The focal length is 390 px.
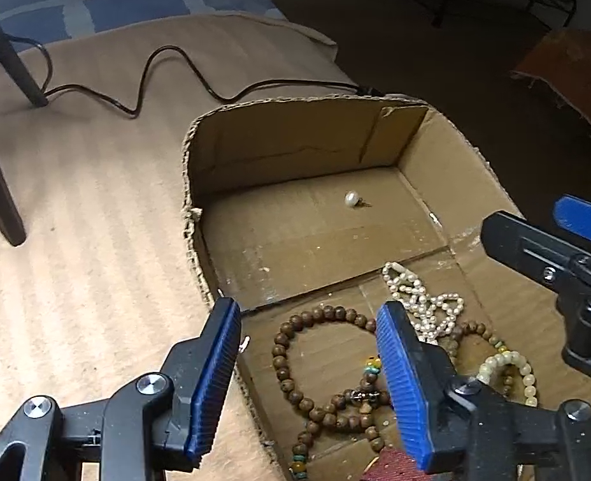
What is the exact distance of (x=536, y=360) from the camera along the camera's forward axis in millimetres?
202

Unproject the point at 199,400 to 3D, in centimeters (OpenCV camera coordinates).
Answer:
(-2.1, 3.4, 7.7)

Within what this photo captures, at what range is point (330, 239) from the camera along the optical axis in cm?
23.5

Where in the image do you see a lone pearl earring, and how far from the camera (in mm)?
[354, 198], 255 mm

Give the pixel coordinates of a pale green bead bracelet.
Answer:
[512, 369]

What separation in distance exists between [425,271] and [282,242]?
0.093 meters

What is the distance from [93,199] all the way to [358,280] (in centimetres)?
17.2

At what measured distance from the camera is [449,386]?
3.03 inches

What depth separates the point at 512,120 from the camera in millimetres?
1080

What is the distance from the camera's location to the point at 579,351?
81 mm

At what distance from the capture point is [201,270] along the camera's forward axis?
14.4 cm

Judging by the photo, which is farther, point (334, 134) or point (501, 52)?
point (501, 52)

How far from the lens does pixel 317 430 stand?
0.172 meters

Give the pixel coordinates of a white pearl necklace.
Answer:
(423, 296)

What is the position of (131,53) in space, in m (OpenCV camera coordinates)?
(-0.155, -0.171, 0.314)

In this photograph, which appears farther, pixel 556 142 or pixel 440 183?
pixel 556 142

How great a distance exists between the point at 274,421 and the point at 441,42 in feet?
4.947

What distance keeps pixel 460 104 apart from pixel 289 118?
3.359 ft

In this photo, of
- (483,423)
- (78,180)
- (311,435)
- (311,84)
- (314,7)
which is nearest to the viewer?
(483,423)

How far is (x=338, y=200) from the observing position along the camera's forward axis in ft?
0.832

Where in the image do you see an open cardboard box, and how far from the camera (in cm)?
(292, 140), 22.9 cm
